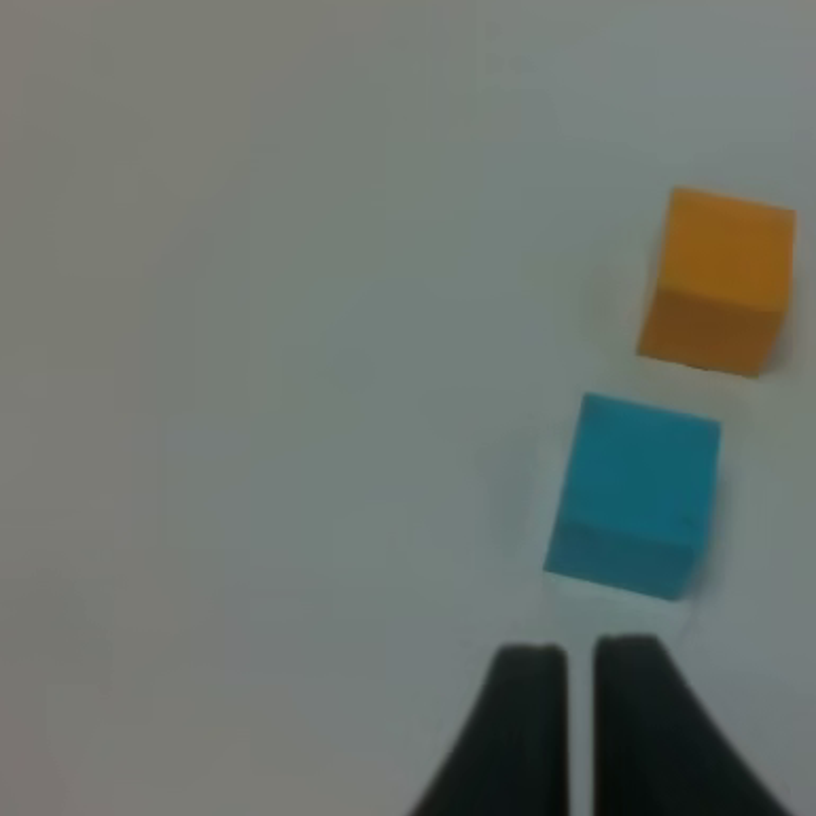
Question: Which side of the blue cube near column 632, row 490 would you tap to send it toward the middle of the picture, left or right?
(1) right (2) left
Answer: (1) right

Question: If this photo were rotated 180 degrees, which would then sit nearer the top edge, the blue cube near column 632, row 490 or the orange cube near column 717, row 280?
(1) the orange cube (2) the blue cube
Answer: (2) the blue cube

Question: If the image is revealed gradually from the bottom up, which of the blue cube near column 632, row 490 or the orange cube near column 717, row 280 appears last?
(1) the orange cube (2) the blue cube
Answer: (1) the orange cube

